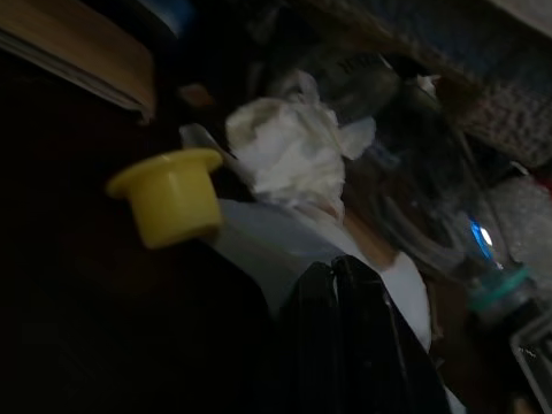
Query: How far does the spot at (462, 47) lie from the point of view of this shot (inches)?
Result: 6.4
Query: How far away does the crumpled tissue near (285, 151) sit from the point where this was shot (inches)?
Result: 6.7
Query: Camera-to-yellow cap near (170, 196) range (inches)?
Result: 4.8
